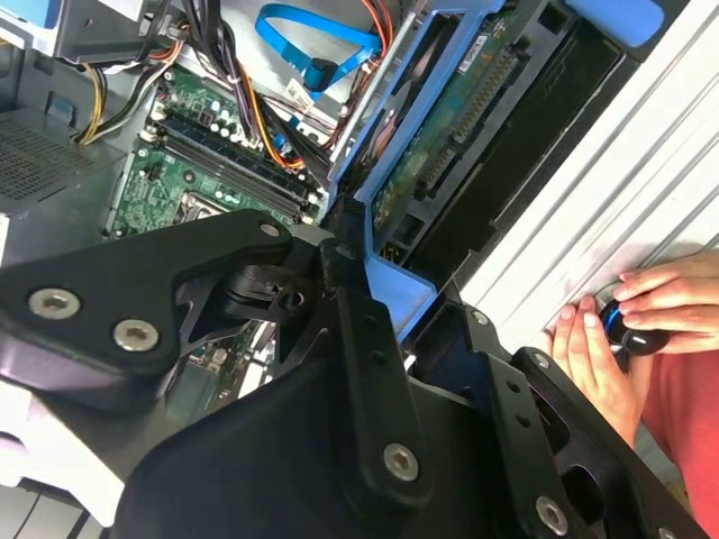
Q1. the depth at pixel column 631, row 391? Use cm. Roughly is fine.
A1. around 47 centimeters

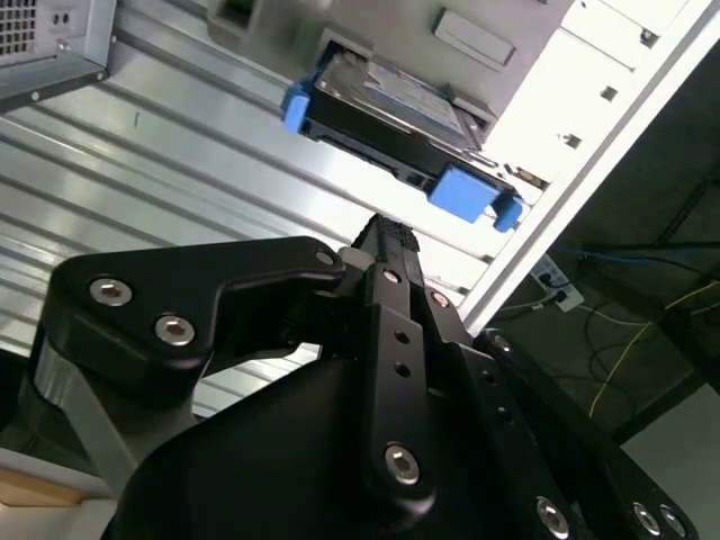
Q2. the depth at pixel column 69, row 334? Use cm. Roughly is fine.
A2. around 7 centimeters

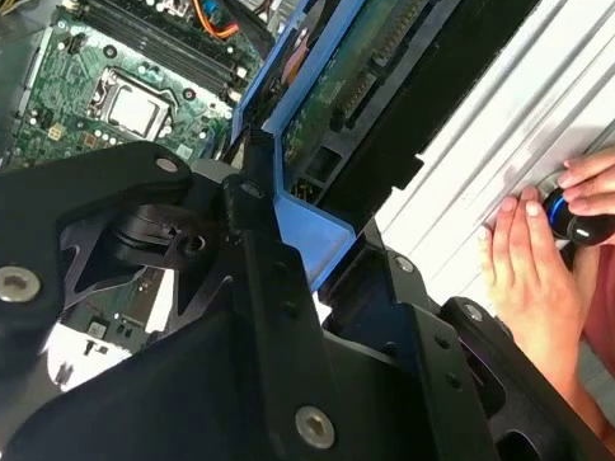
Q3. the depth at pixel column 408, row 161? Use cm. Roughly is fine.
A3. around 13 centimeters

